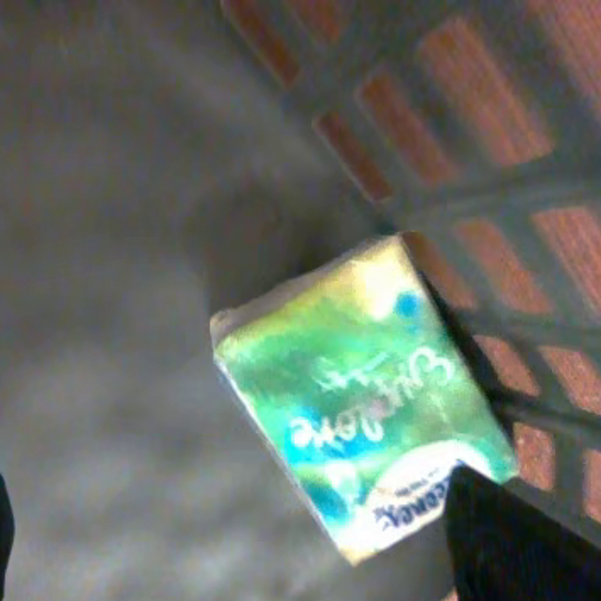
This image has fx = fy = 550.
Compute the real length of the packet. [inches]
3 in
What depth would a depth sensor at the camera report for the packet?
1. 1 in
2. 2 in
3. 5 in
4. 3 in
3. 5 in
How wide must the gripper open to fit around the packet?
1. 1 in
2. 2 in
2. 2 in
